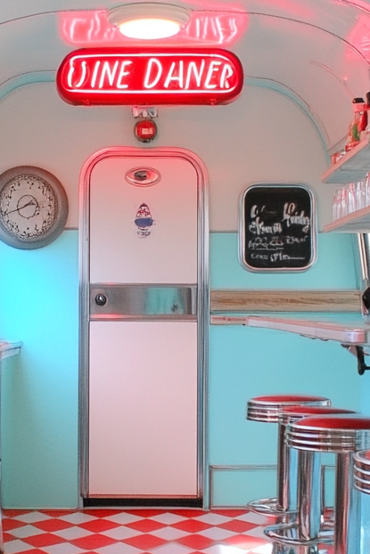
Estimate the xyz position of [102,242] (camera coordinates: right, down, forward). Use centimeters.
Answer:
(-54, -22, 587)

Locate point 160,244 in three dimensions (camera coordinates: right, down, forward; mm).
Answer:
(-159, -212, 5900)

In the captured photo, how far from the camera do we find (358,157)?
158 inches

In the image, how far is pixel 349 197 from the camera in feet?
12.9

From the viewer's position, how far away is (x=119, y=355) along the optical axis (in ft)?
19.2

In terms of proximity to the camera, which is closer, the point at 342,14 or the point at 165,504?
the point at 342,14

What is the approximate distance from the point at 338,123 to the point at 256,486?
2364mm

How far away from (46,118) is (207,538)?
282 centimetres

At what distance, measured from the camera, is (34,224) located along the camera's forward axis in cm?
580

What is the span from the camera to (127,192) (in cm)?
589

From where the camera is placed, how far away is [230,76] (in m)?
4.62

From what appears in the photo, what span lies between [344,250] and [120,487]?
213 centimetres

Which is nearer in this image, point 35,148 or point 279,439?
point 279,439

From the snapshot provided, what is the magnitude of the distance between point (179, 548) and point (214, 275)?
1816 mm

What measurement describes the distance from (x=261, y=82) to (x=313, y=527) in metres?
3.06

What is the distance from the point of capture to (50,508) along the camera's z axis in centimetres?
579

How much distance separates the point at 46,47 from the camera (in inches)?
205

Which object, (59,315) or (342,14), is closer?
(342,14)

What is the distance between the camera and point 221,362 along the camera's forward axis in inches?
231

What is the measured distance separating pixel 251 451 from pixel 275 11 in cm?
279

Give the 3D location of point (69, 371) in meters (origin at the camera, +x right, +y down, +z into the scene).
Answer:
(-0.75, 0.62, 5.79)
